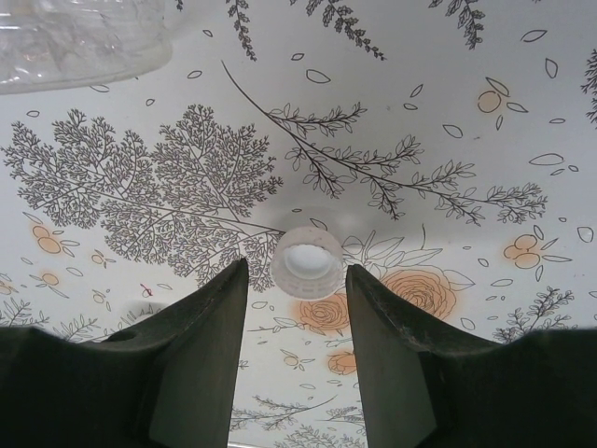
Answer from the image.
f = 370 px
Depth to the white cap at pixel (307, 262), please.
About 15.0 centimetres
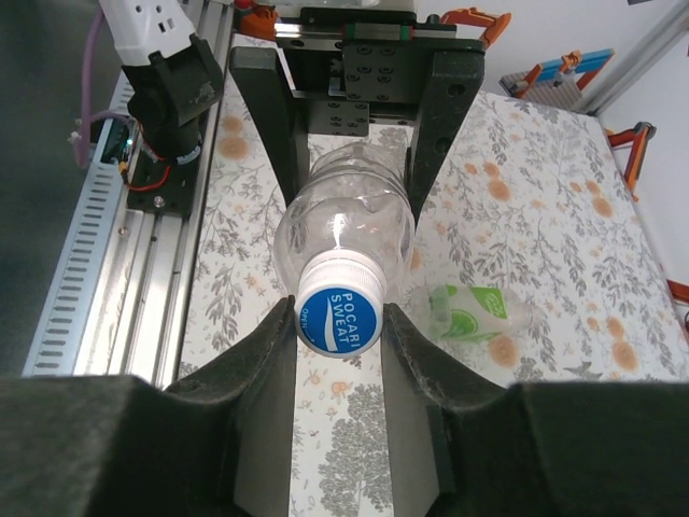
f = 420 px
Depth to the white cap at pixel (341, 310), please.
About 13.3 centimetres
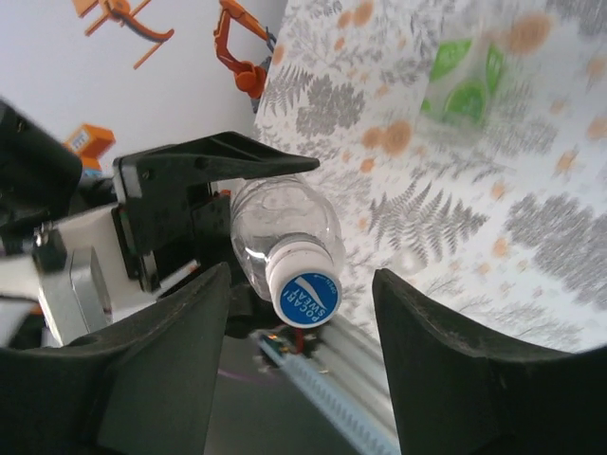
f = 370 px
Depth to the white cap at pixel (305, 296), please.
About 15.2 centimetres
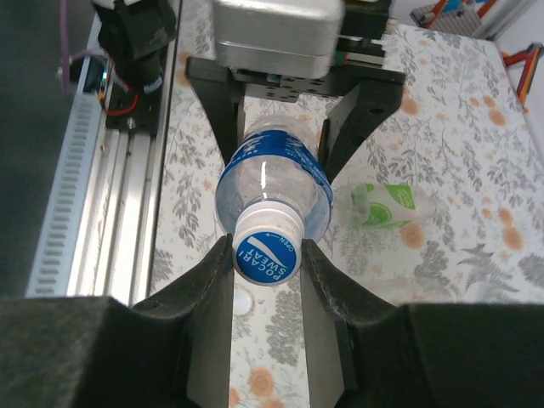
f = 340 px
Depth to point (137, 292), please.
About 40.2 centimetres
